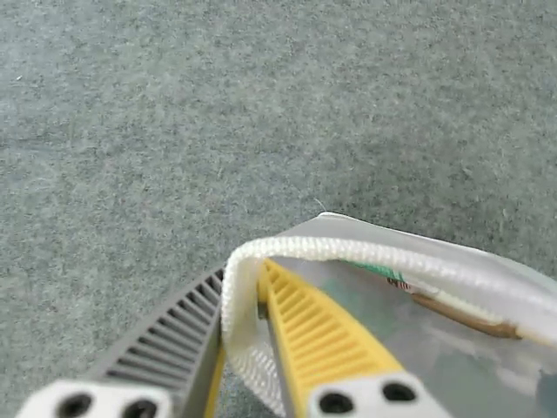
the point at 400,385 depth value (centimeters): 7.4
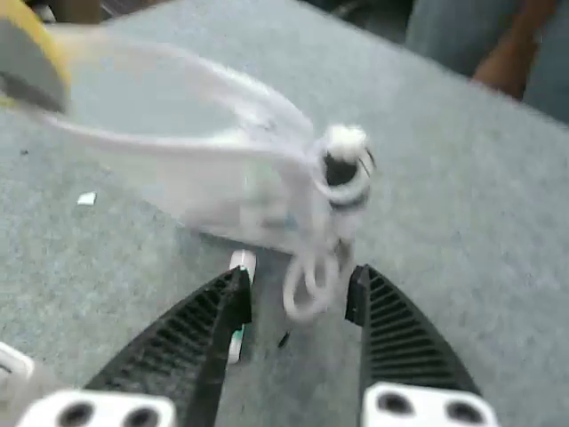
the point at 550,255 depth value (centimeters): 31.8
